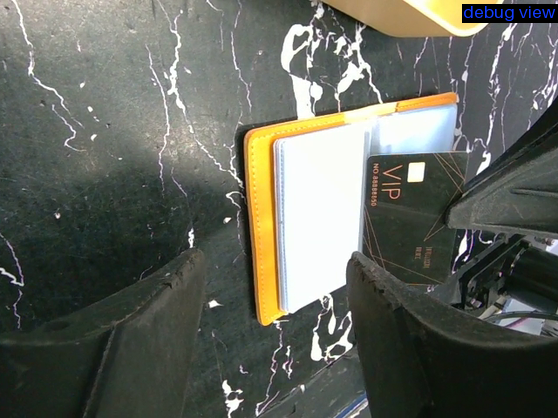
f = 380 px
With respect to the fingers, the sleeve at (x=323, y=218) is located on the right.
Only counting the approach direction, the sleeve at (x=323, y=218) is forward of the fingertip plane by 3.9 cm.
